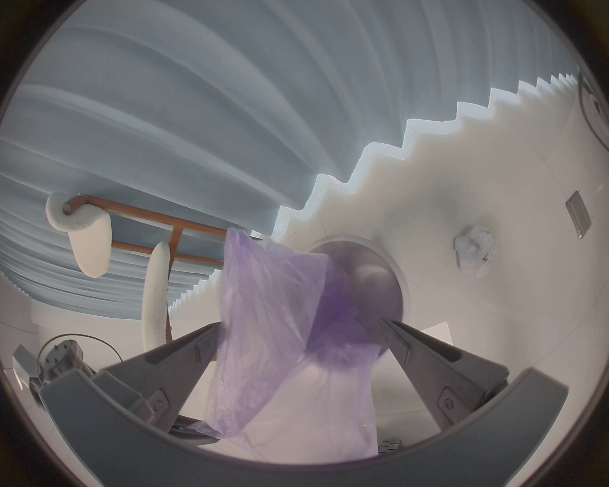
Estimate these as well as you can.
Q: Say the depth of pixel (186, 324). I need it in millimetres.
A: 1217 mm
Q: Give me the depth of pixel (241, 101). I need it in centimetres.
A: 30.0 cm
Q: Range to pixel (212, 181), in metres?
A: 0.457 m
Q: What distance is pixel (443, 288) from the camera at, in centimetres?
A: 32.8 cm
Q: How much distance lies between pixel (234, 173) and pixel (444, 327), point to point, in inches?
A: 26.7 in
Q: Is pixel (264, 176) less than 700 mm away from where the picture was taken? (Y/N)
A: Y
